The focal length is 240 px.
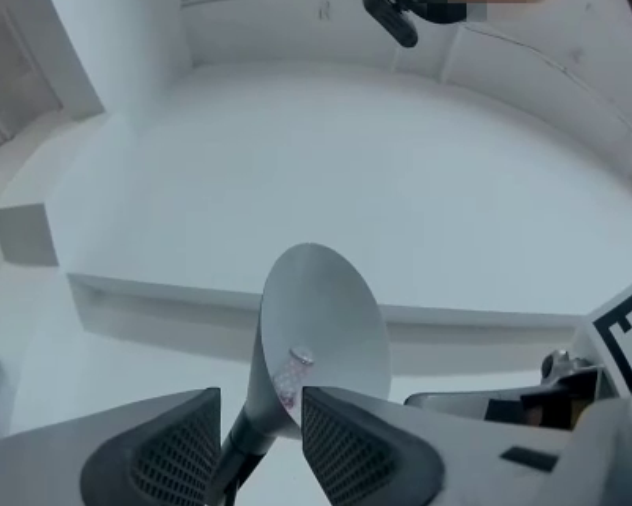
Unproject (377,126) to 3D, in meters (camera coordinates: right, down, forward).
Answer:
(0.273, -0.533, 0.974)

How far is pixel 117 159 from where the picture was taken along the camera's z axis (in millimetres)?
686

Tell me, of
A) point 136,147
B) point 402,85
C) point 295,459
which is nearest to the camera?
point 295,459

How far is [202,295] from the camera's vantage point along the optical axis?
0.576 meters

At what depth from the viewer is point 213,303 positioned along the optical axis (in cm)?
63.3

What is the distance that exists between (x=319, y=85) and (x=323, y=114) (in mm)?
326

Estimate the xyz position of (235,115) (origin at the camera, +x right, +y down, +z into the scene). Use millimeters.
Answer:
(-328, -612, 936)

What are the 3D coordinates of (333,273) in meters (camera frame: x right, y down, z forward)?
(0.015, 0.017, 0.206)

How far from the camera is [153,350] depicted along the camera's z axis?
0.558 meters

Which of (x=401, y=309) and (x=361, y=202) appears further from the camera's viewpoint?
(x=361, y=202)

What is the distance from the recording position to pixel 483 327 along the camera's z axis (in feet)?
2.440

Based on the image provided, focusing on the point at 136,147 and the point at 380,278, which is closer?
the point at 380,278

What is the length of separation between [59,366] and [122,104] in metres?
1.064

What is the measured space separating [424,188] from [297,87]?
841mm

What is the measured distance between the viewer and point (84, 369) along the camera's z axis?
0.473 metres

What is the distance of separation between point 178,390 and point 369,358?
59.7 cm

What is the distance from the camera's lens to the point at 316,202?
705 millimetres

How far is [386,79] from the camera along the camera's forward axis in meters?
1.312

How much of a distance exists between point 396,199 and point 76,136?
1.167 m

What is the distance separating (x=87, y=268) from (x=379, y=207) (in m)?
0.899

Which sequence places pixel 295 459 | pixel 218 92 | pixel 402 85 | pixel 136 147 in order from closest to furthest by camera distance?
pixel 295 459 < pixel 136 147 < pixel 218 92 < pixel 402 85

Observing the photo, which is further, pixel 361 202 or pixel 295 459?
pixel 361 202

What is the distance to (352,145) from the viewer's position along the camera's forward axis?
0.877m
